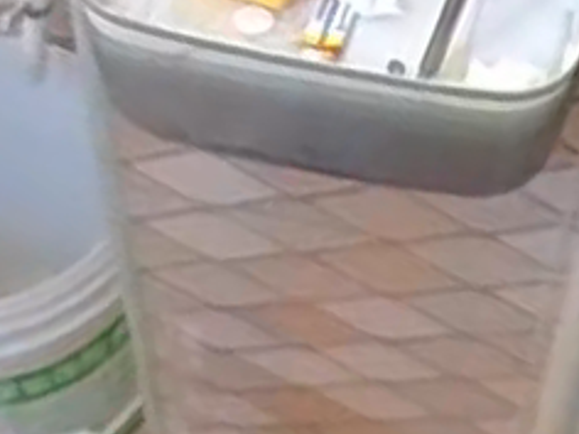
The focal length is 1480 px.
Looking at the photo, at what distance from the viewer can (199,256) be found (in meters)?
1.032

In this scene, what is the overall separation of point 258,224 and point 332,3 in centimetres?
33.6

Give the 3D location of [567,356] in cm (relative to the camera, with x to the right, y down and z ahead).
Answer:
(12.4, 6.3, 65.4)

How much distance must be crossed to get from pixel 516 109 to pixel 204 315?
1.644ft

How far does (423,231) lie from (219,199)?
0.136 m

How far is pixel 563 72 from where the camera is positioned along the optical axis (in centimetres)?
62.8

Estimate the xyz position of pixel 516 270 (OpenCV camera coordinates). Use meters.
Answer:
(0.146, 0.035, 0.945)

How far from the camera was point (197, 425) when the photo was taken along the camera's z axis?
4.054ft

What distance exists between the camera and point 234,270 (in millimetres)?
1034

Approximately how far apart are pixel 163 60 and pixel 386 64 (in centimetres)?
9.8

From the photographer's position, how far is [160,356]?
115.5 cm

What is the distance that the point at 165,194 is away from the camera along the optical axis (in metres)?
0.992

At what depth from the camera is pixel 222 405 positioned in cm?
118.4

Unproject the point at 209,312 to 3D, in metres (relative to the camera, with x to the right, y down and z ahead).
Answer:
(-0.057, 0.069, 1.084)

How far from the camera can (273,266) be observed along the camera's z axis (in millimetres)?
1017

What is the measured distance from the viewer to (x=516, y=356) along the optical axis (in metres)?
1.025
